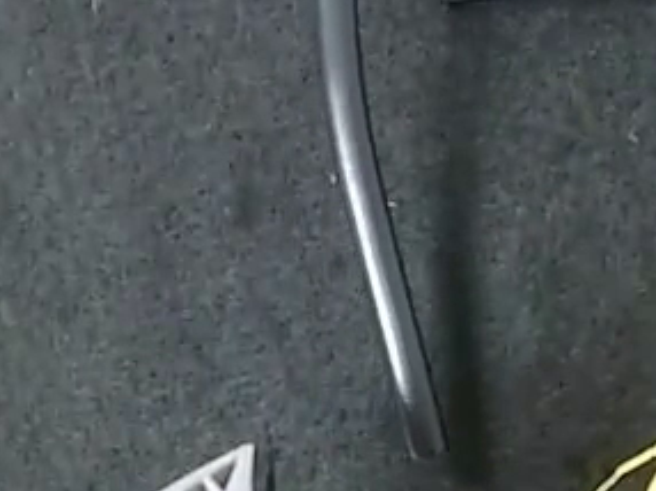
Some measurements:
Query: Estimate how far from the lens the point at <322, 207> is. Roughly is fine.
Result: I'd estimate 15cm.
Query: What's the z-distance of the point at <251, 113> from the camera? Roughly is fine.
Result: The camera is 16cm from the point at <251, 113>.
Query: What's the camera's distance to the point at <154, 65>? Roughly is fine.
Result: The camera is 17cm from the point at <154, 65>.
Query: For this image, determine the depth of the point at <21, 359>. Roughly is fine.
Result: I'd say 17cm.
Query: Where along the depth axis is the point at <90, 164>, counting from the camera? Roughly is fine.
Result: The depth is 17cm.
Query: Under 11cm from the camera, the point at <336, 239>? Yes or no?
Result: no
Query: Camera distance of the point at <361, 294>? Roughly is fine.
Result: About 15cm from the camera.
